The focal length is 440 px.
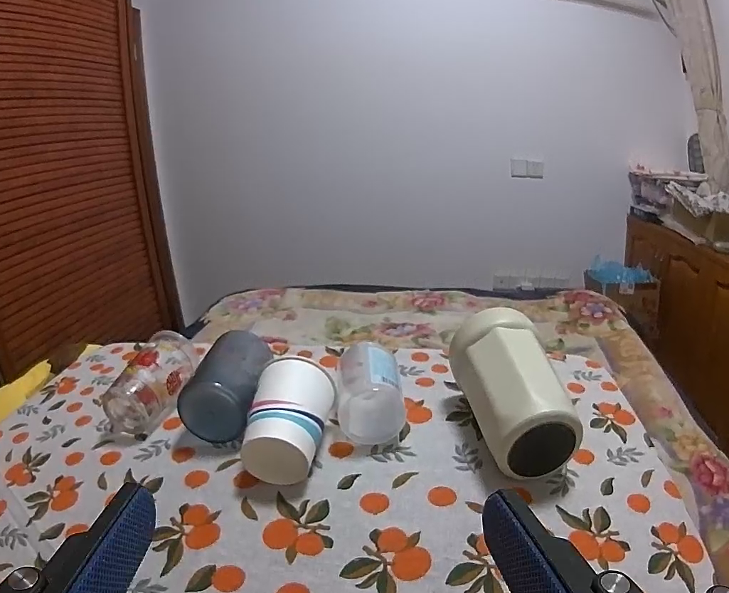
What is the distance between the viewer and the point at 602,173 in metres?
2.032

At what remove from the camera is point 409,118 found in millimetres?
2073

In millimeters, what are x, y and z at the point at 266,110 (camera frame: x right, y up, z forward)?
(-485, 992, 2117)

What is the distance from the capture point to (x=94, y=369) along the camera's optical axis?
493mm

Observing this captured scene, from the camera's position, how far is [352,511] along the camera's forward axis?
27.6 centimetres

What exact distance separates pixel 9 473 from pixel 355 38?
2.247m

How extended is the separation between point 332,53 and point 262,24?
41.7 cm

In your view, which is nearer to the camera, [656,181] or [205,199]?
[656,181]

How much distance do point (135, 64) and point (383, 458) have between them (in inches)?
59.18

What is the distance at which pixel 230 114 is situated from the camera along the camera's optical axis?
213.5 cm

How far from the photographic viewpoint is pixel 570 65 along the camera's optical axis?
73.45 inches

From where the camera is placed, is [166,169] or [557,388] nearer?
[557,388]

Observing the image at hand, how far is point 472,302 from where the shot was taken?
1441 millimetres

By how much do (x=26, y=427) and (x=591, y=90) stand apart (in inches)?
99.19

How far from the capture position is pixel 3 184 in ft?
2.353

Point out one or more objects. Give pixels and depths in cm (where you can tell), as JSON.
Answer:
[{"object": "clear plastic cup", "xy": [368, 392]}, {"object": "printed clear glass", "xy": [144, 384]}, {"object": "cream mug", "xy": [518, 403], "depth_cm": 28.7}, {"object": "blue-grey tumbler", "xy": [222, 385], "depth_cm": 34.2}]

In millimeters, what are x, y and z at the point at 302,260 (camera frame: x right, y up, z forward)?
(-336, 202, 2384)

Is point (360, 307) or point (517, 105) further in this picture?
point (517, 105)
